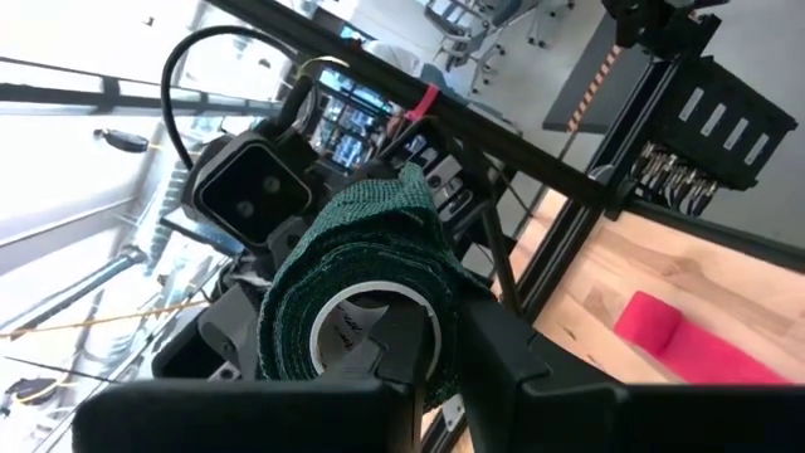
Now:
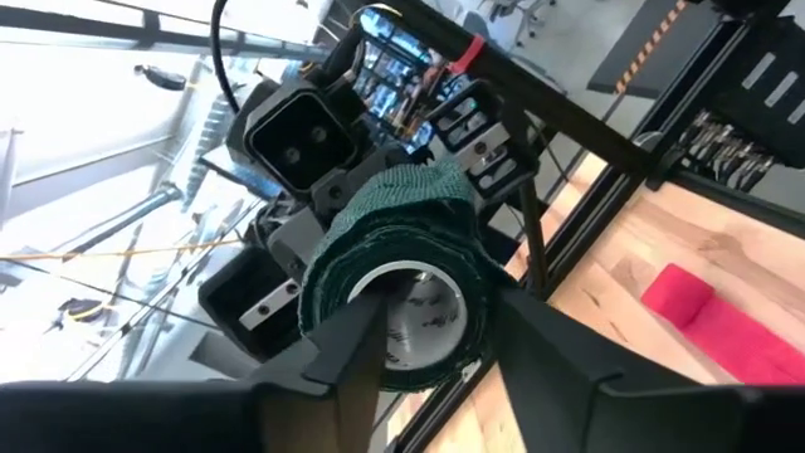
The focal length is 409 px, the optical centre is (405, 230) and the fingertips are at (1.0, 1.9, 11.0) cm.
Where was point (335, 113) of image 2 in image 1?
[286, 163]
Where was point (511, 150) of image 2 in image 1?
[466, 181]
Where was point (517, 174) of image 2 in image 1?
[475, 203]
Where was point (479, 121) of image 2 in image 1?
[431, 156]
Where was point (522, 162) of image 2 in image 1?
[478, 192]
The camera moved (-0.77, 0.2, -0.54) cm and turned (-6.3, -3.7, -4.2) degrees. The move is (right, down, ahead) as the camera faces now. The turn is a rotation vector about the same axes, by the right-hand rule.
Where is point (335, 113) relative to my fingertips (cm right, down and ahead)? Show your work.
Same point in image 1: (286, 163)
Lens distortion: small
Without the rotation = (286, 163) rotated by (6.3, 3.7, 4.2) degrees = (318, 110)
Parallax in x = 318 - 335 = -17 px
Pixels from centre = 318 - 405 = -87 px
Depth = (focal length × move right - pixels from centre × move ahead) / parallax = (409 × (-0.77) - (-87) × (-0.54)) / (-17) = (-314.93 - 46.98) / (-17) = -361.91 / (-17) = 21.3 cm
Right of the camera = (x - centre x) × depth / focal length = (335 - 405) × 21.3 / 409 = -3.6 cm
Down from the camera = (y - centre y) × depth / focal length = (113 - 230) × 21.3 / 409 = -6.1 cm
Offset = (right, down, depth) - fingertips = (-3.6, -6.1, 21.3) - (1.0, 1.9, 11.0) = (-4.6, -8.0, 10.3) cm
Is that point where the fingertips would close? no
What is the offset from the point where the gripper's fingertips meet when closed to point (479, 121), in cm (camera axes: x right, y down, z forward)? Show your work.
Same point in image 1: (431, 156)
Lens distortion: small
Without the rotation = (431, 156) rotated by (6.3, 3.7, 4.2) degrees = (466, 111)
Parallax in x = 466 - 479 = -13 px
Pixels from centre = 466 - 405 = 61 px
Depth = (focal length × move right - pixels from centre × move ahead) / parallax = (409 × (-0.77) - 61 × (-0.54)) / (-13) = (-314.93 - (-32.94)) / (-13) = -281.99 / (-13) = 21.7 cm
Right of the camera = (x - centre x) × depth / focal length = (479 - 405) × 21.7 / 409 = 3.9 cm
Down from the camera = (y - centre y) × depth / focal length = (121 - 230) × 21.7 / 409 = -5.8 cm
Offset = (right, down, depth) - fingertips = (3.9, -5.8, 21.7) - (1.0, 1.9, 11.0) = (2.9, -7.7, 10.7) cm
Is that point where the fingertips would close? no
